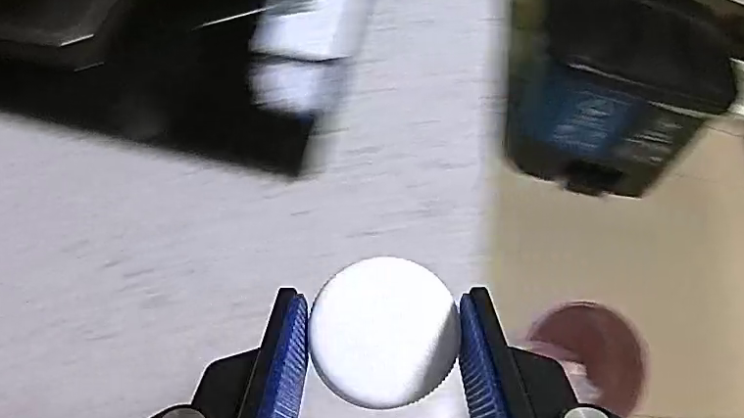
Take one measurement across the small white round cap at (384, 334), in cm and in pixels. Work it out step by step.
Actual size ≈ 3.2 cm
Edges: (384, 256), (384, 408)
Apparent size = 408 - 256 = 152 px
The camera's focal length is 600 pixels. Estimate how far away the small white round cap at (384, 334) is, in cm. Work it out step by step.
Depth = focal length * actual size / apparent size = 600 * 3.2 / 152 = 12.6 cm
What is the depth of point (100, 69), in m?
0.337
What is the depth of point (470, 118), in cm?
35.4
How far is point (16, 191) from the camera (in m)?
0.294
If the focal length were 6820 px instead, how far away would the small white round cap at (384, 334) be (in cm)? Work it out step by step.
Depth = focal length * actual size / apparent size = 6820 * 3.2 / 152 = 143.6 cm
